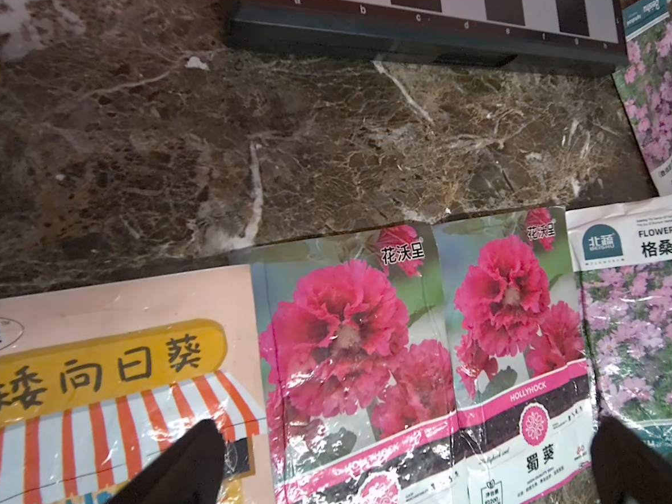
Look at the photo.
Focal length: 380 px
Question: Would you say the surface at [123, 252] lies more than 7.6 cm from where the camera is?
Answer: Yes.

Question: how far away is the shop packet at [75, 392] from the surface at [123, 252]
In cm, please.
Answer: About 5.2 cm.

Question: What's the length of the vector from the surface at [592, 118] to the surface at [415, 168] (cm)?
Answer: About 17.6 cm.

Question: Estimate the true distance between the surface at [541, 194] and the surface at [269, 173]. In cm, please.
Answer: About 18.8 cm.

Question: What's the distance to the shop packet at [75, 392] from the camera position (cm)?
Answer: About 17.0 cm.

